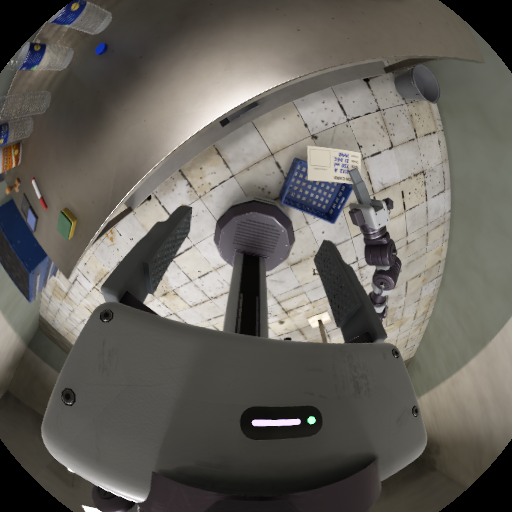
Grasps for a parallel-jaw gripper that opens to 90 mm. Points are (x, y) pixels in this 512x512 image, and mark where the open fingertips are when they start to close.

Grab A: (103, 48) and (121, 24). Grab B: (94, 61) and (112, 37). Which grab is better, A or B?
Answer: B

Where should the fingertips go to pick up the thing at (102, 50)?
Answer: [[96, 58], [109, 39]]

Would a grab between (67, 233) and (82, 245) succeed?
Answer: No

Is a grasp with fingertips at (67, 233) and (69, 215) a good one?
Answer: No

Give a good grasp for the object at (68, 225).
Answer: [[64, 205], [77, 224]]

